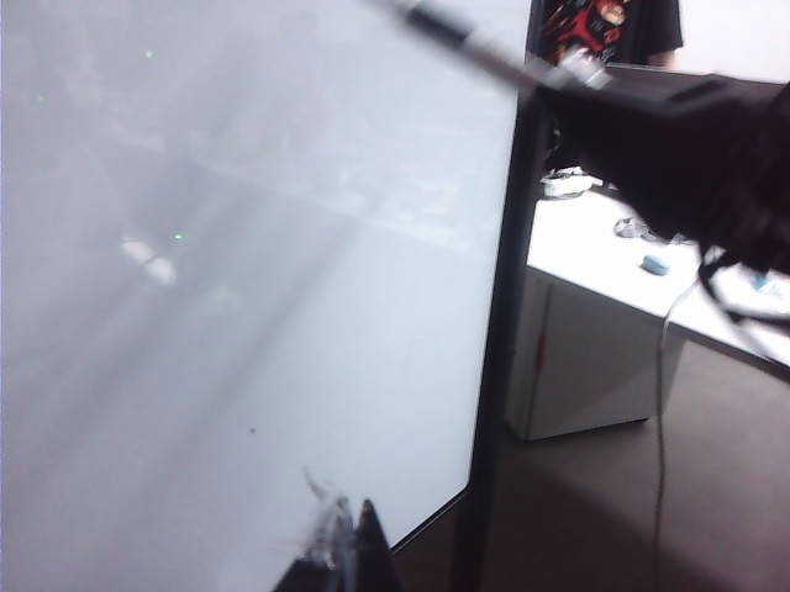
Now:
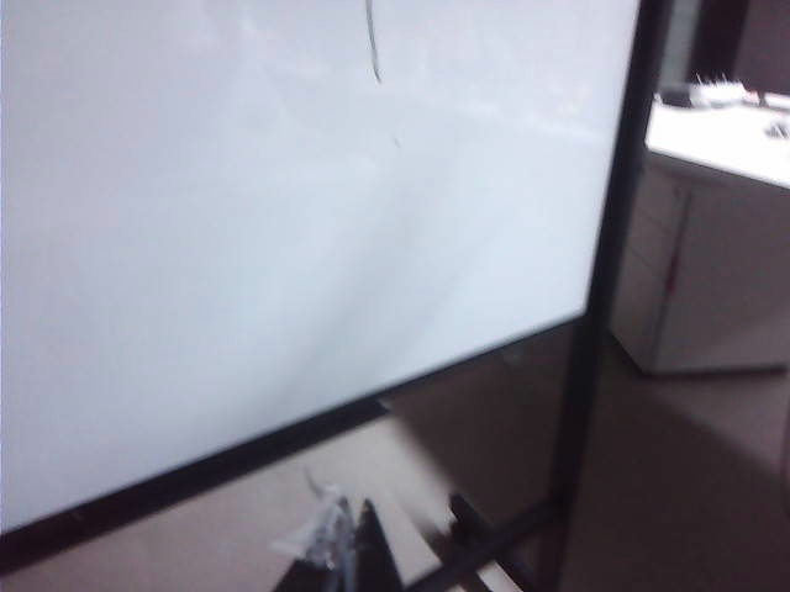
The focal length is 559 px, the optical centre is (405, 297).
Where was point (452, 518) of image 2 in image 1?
out of view
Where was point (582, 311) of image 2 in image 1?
[467, 481]
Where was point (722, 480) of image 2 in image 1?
[600, 552]
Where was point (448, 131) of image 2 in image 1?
[313, 394]
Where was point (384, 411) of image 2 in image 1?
out of view
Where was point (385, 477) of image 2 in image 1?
out of view
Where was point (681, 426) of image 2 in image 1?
[560, 495]
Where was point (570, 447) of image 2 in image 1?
out of view
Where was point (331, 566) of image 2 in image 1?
on the gripper
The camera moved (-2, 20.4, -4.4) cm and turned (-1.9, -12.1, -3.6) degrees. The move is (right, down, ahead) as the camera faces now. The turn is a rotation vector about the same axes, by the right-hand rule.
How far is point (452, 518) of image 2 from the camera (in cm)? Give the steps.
Same point in image 1: out of view, so can't triangulate
Depth by eye: about 129.6 cm
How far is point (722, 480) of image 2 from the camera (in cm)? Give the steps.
Same point in image 1: (600, 552)
Lens distortion: small
Corrected for the turn = (600, 552) rotated by (1.9, 12.1, 3.6) degrees = (723, 571)
Parallax in y = 571 - 480 = 91 px
Pixels from centre = 571 - 297 = 274 px
Depth = (focal length * move down - pixels from centre * move ahead) / parallax = (559 * 20.4 - 274 * (-4.4)) / 91 = (11403.6 - (-1205.6)) / 91 = 12609.2 / 91 = 138.6 cm
